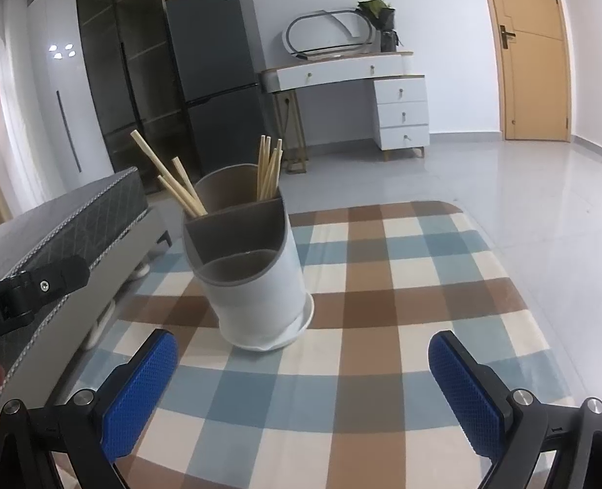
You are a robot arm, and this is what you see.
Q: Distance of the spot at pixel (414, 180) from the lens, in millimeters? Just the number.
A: 1543
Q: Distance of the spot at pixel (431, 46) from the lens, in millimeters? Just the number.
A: 1752
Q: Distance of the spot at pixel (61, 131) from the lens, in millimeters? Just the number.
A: 1803
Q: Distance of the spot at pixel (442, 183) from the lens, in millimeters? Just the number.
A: 1457
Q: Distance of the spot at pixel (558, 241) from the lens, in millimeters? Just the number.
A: 852
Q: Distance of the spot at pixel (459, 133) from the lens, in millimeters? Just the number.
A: 2094
